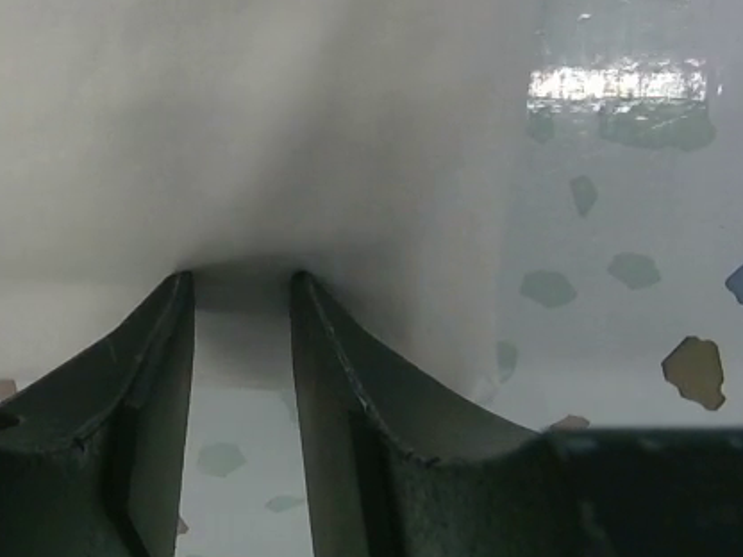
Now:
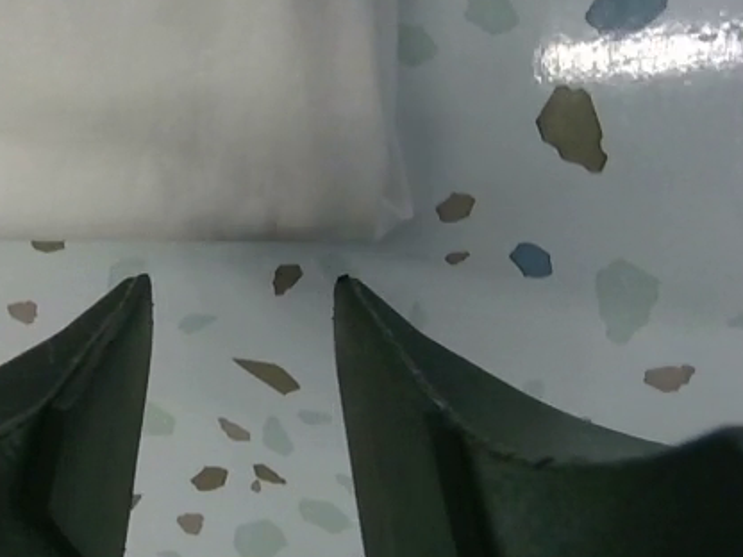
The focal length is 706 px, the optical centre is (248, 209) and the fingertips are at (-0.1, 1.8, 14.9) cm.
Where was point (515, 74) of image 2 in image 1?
[648, 323]
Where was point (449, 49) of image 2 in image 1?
[587, 296]
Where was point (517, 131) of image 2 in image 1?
[641, 369]
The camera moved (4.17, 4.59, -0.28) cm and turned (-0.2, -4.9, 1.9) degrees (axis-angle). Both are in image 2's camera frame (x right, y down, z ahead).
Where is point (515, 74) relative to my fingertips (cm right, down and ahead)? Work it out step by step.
Same point in image 1: (648, 323)
Lens distortion: small
Without the rotation = (648, 323) rotated by (0.2, 4.9, -1.9) degrees = (736, 312)
Parallax in y = 312 - 74 = 238 px
Pixels from centre = 312 - 209 = 103 px
Depth = (focal length × move down - pixels from centre × move ahead) / parallax = (706 × 4.59 - 103 × (-0.28)) / 238 = (3240.54 - (-28.84)) / 238 = 3269.38 / 238 = 13.7 cm
Right of the camera = (x - centre x) × depth / focal length = (515 - 248) × 13.7 / 706 = 5.2 cm
Down from the camera = (y - centre y) × depth / focal length = (74 - 209) × 13.7 / 706 = -2.6 cm
From the fingertips = (right, down, depth) - fingertips = (5.2, -2.6, 13.7) - (-0.1, 1.8, 14.9) = (5.3, -4.4, -1.2) cm
Would closing now pinch that exact spot? no
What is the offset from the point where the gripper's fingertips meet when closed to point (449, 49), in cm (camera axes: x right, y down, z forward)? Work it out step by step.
Same point in image 1: (587, 296)
Lens distortion: small
Without the rotation = (587, 296) rotated by (0.2, 4.9, -1.9) degrees = (667, 285)
Parallax in y = 285 - 49 = 236 px
Pixels from centre = 285 - 209 = 76 px
Depth = (focal length × move down - pixels from centre × move ahead) / parallax = (706 × 4.59 - 76 × (-0.28)) / 236 = (3240.54 - (-21.28)) / 236 = 3261.82 / 236 = 13.8 cm
Right of the camera = (x - centre x) × depth / focal length = (449 - 248) × 13.8 / 706 = 3.9 cm
Down from the camera = (y - centre y) × depth / focal length = (49 - 209) × 13.8 / 706 = -3.1 cm
From the fingertips = (right, down, depth) - fingertips = (3.9, -3.1, 13.8) - (-0.1, 1.8, 14.9) = (4.0, -4.9, -1.1) cm
Would closing now pinch that exact spot? no
